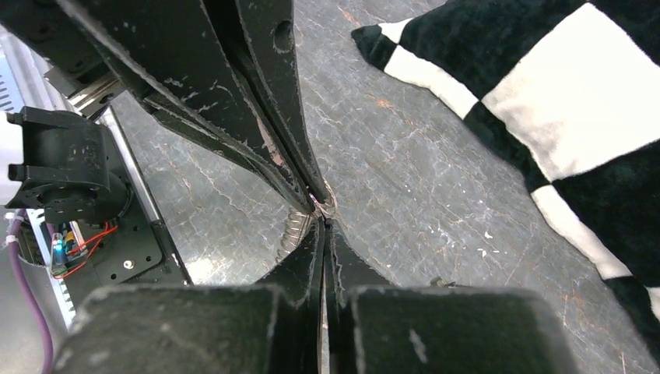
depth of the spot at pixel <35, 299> About 0.362 m.
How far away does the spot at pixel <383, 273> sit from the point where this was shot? Its depth is about 0.412 m.
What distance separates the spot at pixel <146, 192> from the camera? The depth is 0.412 m.
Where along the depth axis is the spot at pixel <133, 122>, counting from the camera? Roughly 0.439 m from the viewpoint.
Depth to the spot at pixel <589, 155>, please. 0.368 m or so.
